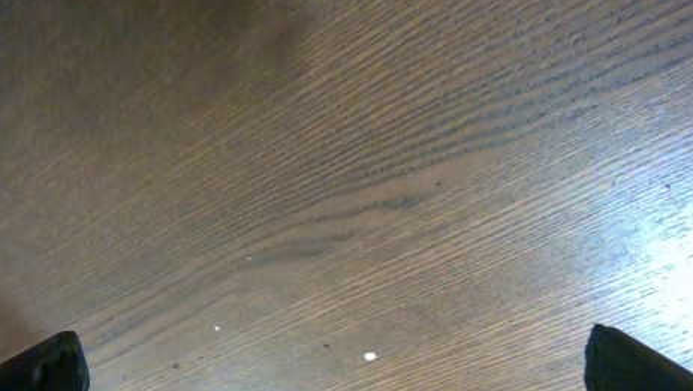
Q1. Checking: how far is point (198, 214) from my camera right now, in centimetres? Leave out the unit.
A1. 23.1

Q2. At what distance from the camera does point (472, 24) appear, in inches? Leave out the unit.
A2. 7.4

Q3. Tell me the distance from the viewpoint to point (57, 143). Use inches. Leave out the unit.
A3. 9.0

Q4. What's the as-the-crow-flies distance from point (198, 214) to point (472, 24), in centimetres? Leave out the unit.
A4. 14.8

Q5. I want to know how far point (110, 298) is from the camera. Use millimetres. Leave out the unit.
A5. 255

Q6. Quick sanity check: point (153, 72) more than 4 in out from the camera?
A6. yes

